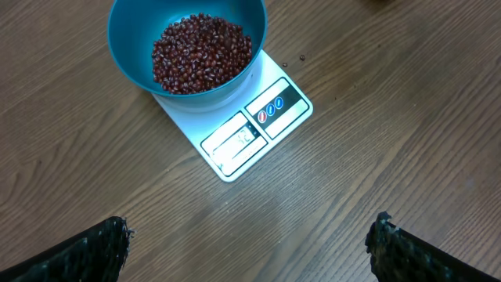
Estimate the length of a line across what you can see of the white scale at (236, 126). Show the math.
True size ≈ 15.2 cm
Opposite edges: (190, 140), (279, 67)
Size in the image = √((279 - 190)² + (140 - 67)²) = 115 px
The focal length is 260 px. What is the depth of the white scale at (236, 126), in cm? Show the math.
Depth = focal length · true size / size in the image = 260 · 15.2 / 115 = 34.4 cm
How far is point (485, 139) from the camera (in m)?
0.337
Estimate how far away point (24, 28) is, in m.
0.392
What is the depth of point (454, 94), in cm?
35.2
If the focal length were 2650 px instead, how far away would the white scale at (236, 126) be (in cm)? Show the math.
Depth = focal length · true size / size in the image = 2650 · 15.2 / 115 = 350.3 cm
